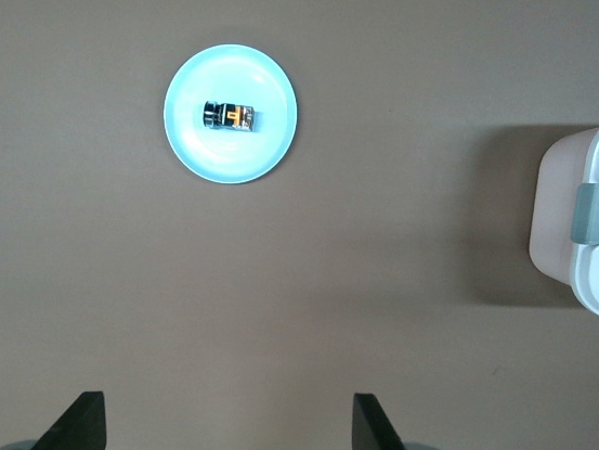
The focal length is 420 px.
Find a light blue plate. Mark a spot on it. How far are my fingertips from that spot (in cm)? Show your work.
Where the fingertips would meet: pixel (229, 416), depth ≈ 16.4 cm
Light blue plate: pixel (236, 74), depth ≈ 58.1 cm
Ahead = object depth − fingertip depth = 58.1 − 16.4 = 41.7 cm
Right of the fingertips ≈ -1.6 cm
Down from the fingertips ≈ -31.6 cm
Total distance = √(ahead² + right² + down²) = √(41.7² + (-1.6)² + (-31.6)²) = 52.3 cm
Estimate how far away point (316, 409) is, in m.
0.667
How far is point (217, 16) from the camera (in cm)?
57.4
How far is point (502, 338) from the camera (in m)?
0.628
